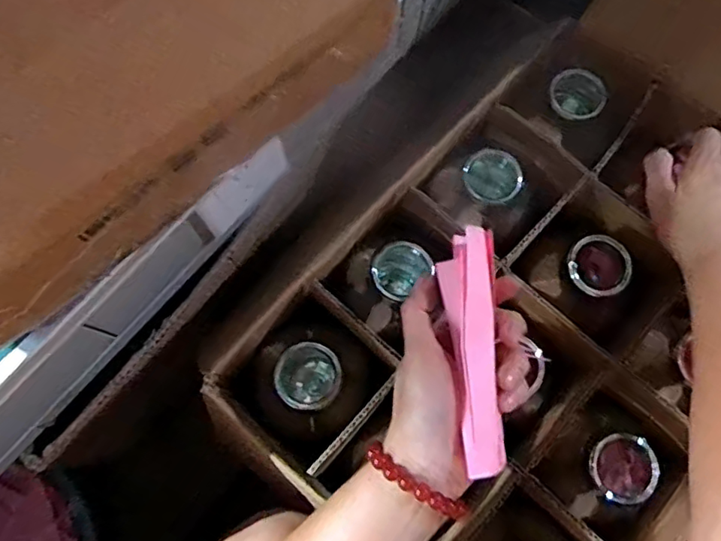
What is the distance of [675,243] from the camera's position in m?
0.432

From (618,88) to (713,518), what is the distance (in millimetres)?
375

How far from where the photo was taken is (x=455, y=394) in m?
0.346

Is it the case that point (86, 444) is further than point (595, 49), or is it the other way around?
point (86, 444)

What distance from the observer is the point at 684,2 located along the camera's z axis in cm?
48.5

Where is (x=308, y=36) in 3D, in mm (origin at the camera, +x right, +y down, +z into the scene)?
(-24, -108, 272)

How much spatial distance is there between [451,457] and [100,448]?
470 millimetres

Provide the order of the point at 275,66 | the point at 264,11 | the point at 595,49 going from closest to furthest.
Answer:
the point at 264,11 < the point at 275,66 < the point at 595,49

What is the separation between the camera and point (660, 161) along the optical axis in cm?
46.9

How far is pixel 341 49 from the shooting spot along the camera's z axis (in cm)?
31.4

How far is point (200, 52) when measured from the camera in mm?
231

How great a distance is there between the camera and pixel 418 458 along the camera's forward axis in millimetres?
343

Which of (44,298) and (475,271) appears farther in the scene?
(475,271)

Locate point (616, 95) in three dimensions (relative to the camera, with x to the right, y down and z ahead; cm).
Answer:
(23.3, -16.0, 53.8)

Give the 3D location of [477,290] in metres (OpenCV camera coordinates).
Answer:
(0.069, 0.012, 0.350)

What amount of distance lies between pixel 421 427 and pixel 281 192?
32.0 cm

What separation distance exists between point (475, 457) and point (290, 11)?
0.252 metres

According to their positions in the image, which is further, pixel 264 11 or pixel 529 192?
pixel 529 192

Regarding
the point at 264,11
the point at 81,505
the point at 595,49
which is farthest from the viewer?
the point at 81,505

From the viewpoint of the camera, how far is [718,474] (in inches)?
12.54

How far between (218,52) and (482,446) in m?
0.252

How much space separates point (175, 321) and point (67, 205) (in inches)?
12.90

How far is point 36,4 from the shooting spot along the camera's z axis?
0.572 feet
